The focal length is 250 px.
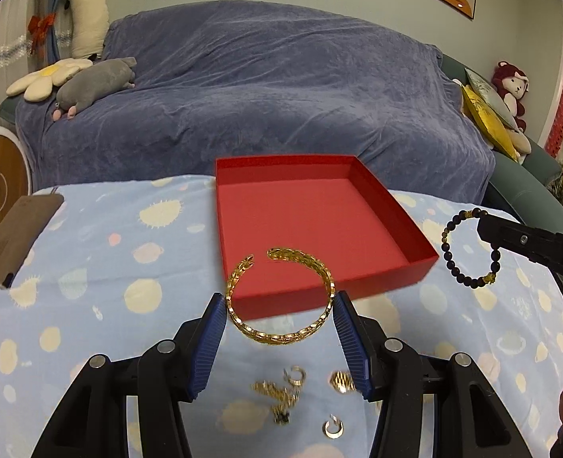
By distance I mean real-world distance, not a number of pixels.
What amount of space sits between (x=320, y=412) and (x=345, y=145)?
78.3cm

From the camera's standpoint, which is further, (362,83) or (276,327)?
(362,83)

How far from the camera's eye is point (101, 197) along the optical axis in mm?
334

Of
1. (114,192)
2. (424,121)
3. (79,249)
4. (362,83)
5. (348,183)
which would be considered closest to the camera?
(79,249)

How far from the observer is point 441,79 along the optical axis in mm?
1073

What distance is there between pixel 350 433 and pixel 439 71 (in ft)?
5.82

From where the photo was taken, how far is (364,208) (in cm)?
37.9

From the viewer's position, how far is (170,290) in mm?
239

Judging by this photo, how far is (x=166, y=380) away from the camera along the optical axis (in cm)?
5.9

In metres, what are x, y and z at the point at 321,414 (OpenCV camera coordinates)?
(0.034, 0.158, 0.165)

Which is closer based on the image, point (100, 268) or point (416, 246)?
point (100, 268)

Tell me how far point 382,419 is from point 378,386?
1.4 cm

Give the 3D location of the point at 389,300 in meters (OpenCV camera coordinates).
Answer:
(0.126, 0.082, 0.261)

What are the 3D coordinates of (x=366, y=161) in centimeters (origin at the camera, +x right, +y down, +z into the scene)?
(30.2, -24.0, 81.8)

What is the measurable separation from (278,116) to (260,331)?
696 millimetres

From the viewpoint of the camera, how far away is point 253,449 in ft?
0.45

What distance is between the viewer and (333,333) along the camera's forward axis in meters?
0.23

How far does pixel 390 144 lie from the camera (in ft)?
2.62

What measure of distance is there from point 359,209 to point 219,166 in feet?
0.74

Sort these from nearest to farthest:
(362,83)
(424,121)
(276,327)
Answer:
(276,327) → (424,121) → (362,83)

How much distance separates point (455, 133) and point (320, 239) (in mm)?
1070

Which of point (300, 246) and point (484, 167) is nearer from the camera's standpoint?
point (300, 246)

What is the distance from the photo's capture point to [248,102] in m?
0.75
